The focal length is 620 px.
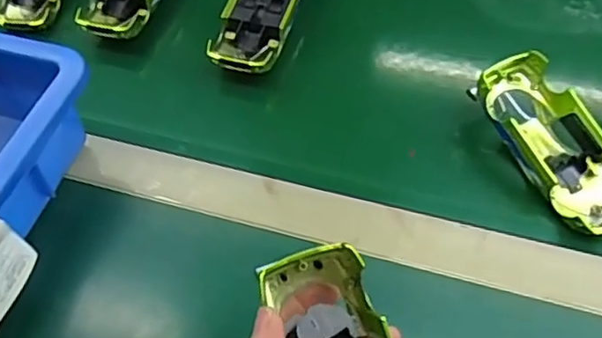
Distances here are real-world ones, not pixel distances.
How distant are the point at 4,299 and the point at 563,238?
0.36 metres

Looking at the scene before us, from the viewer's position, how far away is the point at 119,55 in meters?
0.55

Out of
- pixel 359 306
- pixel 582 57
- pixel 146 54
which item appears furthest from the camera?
pixel 582 57

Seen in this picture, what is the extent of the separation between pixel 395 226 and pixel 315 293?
0.387 ft

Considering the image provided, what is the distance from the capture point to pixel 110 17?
53.3 cm

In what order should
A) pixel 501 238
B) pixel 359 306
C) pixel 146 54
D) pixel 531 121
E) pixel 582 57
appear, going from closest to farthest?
pixel 359 306, pixel 501 238, pixel 531 121, pixel 146 54, pixel 582 57

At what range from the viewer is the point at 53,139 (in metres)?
0.39

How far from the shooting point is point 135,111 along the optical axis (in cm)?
50.8

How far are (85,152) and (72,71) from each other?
0.08 metres

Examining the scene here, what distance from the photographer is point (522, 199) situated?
45.1 cm

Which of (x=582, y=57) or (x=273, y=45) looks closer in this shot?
(x=273, y=45)

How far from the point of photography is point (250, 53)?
0.50 meters

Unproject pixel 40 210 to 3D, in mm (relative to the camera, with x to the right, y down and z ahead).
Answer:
(-177, 28, 413)

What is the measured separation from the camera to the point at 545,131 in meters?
0.46

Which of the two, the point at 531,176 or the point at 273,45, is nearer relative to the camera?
the point at 531,176

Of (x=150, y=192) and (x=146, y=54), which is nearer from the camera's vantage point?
(x=150, y=192)

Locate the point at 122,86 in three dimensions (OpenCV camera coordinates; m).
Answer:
(-0.152, -0.070, 0.524)

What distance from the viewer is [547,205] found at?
0.44m

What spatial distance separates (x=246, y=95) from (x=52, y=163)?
18.1 cm

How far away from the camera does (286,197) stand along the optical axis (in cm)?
43.3

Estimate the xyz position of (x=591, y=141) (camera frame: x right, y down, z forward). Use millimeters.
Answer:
(198, -19, 440)

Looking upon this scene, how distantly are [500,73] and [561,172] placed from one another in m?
0.08

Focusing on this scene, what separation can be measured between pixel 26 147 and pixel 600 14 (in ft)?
1.72
